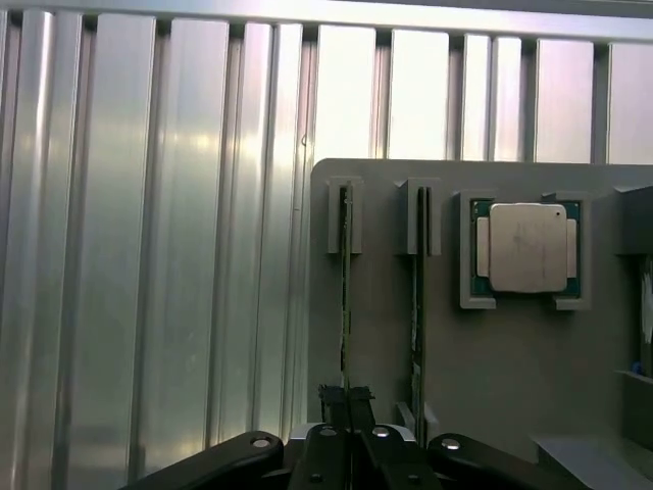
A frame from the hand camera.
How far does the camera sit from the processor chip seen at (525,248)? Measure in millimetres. 192
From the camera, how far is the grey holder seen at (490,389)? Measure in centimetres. 20.4
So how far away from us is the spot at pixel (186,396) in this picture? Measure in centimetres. 21.0
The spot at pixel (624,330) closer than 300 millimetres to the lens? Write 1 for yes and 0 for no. 1
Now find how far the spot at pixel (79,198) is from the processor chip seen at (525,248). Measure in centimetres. 23.0
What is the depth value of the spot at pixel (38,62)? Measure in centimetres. 21.4
